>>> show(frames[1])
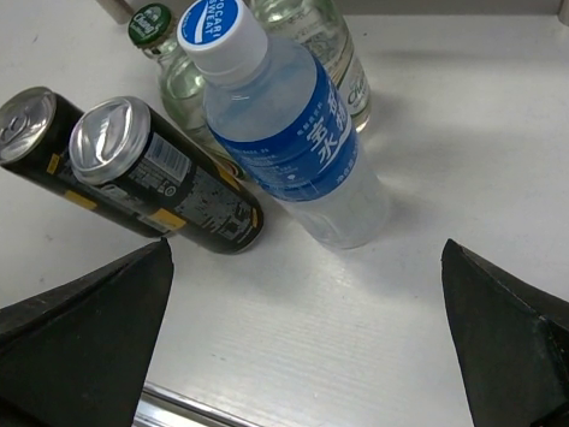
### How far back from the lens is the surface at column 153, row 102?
Maybe 18.8 inches.

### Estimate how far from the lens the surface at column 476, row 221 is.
Its depth is about 12.5 inches.

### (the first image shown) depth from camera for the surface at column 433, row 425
Close to 11.2 inches.

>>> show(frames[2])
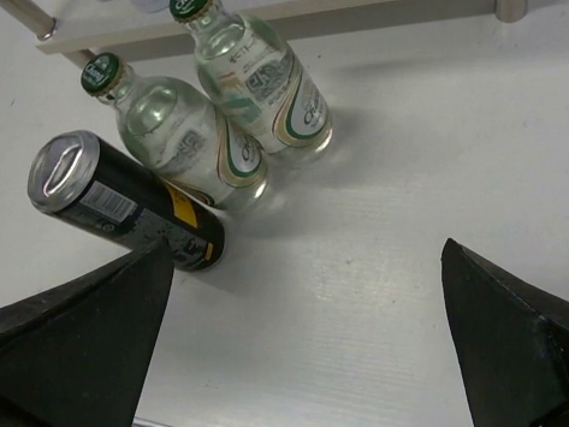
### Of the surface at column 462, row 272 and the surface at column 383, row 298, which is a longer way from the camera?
Farther: the surface at column 383, row 298

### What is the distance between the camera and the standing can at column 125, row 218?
Close to 12.2 inches.

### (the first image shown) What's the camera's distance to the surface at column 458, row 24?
About 14.8 inches.

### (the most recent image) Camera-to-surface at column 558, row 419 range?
Around 2.9 inches.

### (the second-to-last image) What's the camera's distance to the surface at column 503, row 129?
I'd estimate 13.0 inches.

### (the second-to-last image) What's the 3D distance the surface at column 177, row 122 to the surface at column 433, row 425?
About 9.7 inches apart.

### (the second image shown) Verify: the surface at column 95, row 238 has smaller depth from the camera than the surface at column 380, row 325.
no

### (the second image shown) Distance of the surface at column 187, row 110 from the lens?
It's 12.0 inches away.

